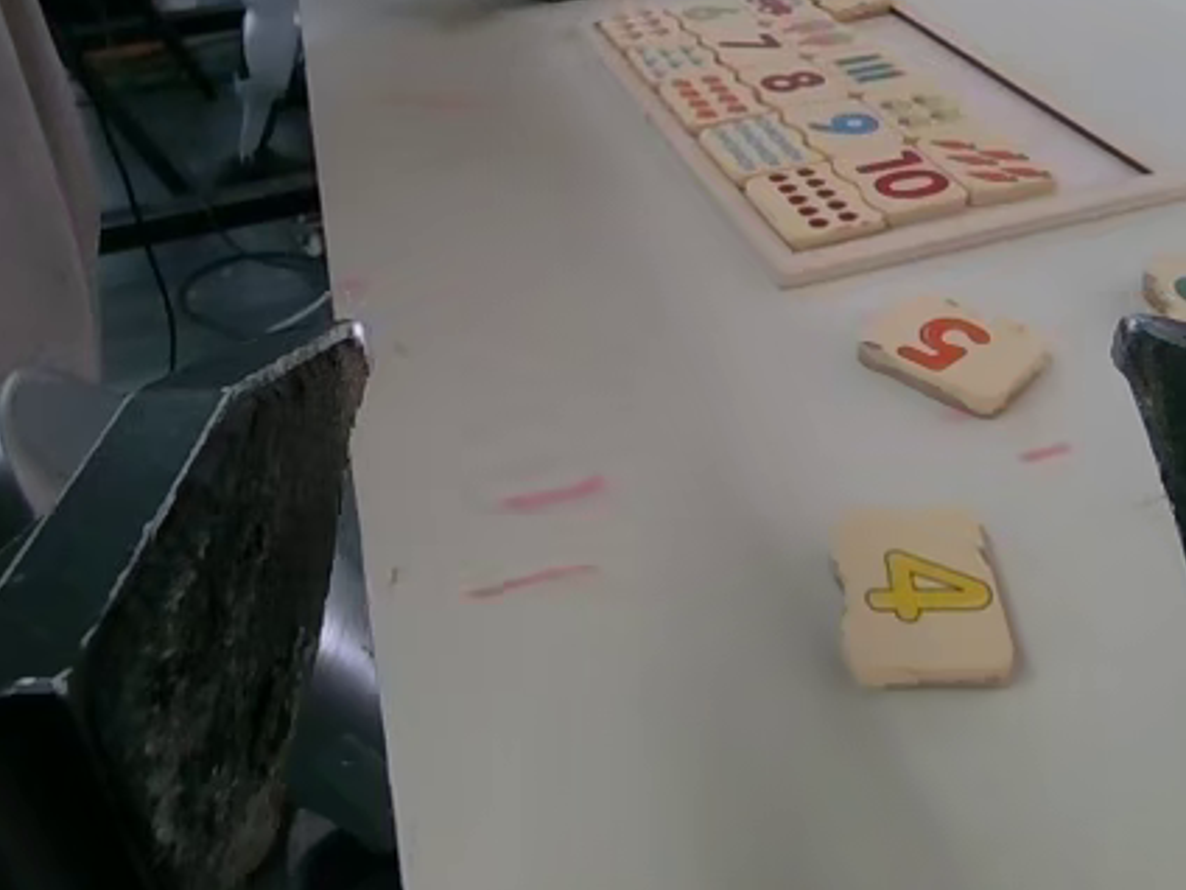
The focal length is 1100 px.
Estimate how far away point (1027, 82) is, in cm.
36.2
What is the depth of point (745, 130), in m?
0.338
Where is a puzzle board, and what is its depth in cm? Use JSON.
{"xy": [709, 79], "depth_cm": 37.3}
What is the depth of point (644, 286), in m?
0.277
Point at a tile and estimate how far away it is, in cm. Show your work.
Pixel: (963, 359)
Edges: (869, 326), (1031, 380)
Size in pixels = sqrt((1031 - 869)^2 + (380 - 326)^2) = 171 px
Physical size: about 3.7 cm
Depth = focal length * physical size / size in pixels = 1100 * 3.7 / 171 = 23.8 cm
